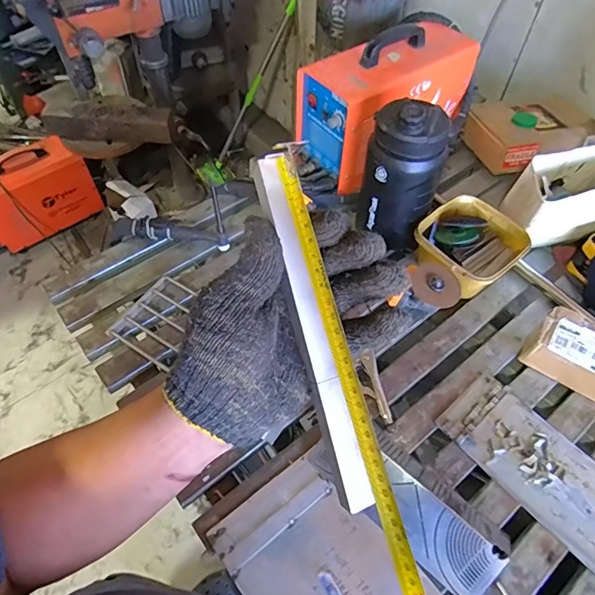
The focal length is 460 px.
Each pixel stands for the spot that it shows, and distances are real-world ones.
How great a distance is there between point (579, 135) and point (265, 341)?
1011mm

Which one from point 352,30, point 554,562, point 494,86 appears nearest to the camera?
point 554,562

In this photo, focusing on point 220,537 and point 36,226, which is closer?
point 220,537

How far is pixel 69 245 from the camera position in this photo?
2.017 meters

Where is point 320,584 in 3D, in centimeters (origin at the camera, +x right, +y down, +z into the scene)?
(3.0, 37.2, 59.7)

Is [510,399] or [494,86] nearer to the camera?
[510,399]

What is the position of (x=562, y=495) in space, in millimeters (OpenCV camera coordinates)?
(387, 289, 672)

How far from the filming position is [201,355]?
27.9 cm

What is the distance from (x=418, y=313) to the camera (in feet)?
2.754

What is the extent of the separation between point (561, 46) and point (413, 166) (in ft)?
2.223

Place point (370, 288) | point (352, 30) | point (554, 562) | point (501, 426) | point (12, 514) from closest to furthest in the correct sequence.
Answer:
point (370, 288) → point (12, 514) → point (554, 562) → point (501, 426) → point (352, 30)

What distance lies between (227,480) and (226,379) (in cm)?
49.0

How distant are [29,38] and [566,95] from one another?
218.2 cm

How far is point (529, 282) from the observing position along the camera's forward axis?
90.2 cm

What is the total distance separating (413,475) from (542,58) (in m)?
1.087

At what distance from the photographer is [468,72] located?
0.985 metres

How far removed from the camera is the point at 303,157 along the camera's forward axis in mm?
1022

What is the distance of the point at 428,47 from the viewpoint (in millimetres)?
933

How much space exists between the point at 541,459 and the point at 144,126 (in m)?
1.412

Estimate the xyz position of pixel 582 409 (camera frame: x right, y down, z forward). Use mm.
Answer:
(462, 181, 749)

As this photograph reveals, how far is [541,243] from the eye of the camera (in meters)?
0.891

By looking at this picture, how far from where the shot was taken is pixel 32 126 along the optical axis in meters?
2.161

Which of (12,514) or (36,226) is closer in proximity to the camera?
(12,514)
